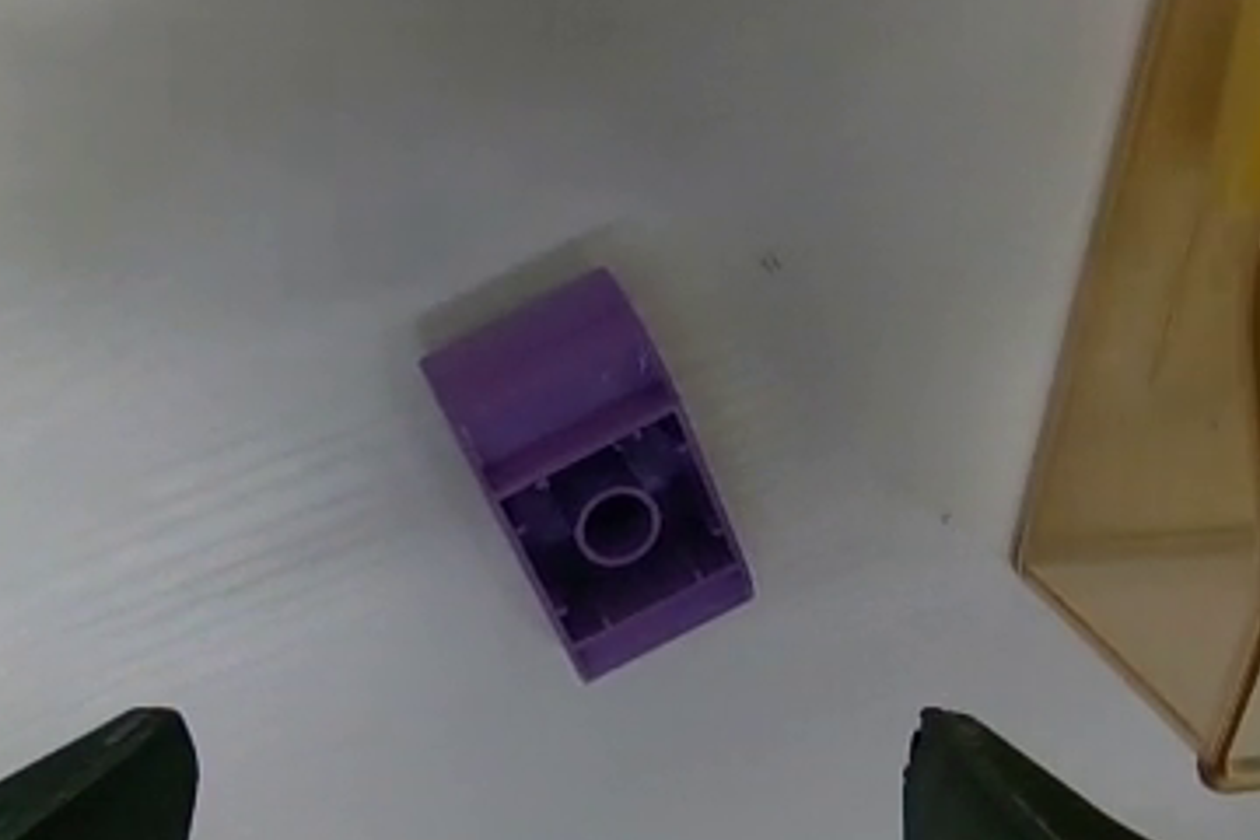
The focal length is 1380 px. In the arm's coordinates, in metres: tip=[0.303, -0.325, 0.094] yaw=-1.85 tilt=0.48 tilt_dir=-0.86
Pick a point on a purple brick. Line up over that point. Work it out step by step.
Purple brick: pixel (589, 470)
Where the gripper would land: (386, 476)
Error right in the picture ≈ 0.027 m
Error up in the picture ≈ 0.006 m
Picture right, in the arm's axes = (cos(yaw), sin(yaw)) = (cos(-1.85), sin(-1.85)) = (-0.276, -0.961)
Picture up, in the arm's axes = (-sin(yaw), cos(yaw)) = (0.961, -0.276)
Move = error right × picture right + error up × picture up = 0.027 × (-0.276, -0.961) + 0.006 × (0.961, -0.276) = (-0.002, -0.028) m
Target = tip + move = (0.303, -0.325) + (-0.002, -0.028) = (0.301, -0.353) m
Distance to move = √((-0.002)² + (-0.028)²) = 0.028 m
Lined up before the move (within 0.02 m)? 0.028 ≥ 0.02, so no
